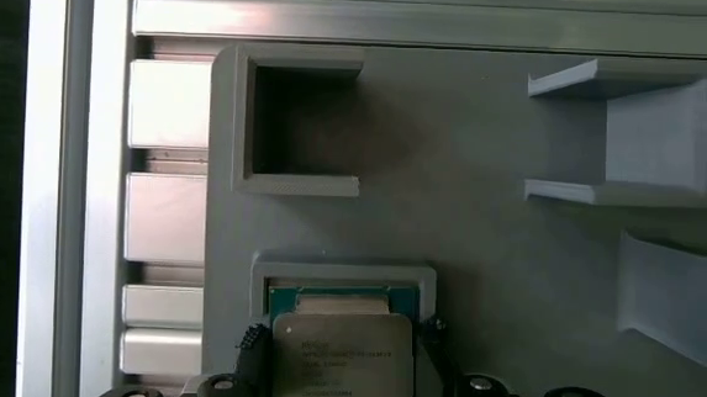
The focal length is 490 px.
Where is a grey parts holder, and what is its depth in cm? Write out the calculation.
Position in the image: (653, 157)
Edge pixels: (616, 204), (619, 59)
Apparent size = √((619 − 616)² + (204 − 59)²) = 145 px
Physical size ≈ 3.9 cm
Distance = focal length × physical size / apparent size = 490 × 3.9 / 145 = 13.2 cm
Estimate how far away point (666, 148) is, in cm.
13.9
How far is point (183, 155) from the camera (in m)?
0.18
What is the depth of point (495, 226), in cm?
16.6
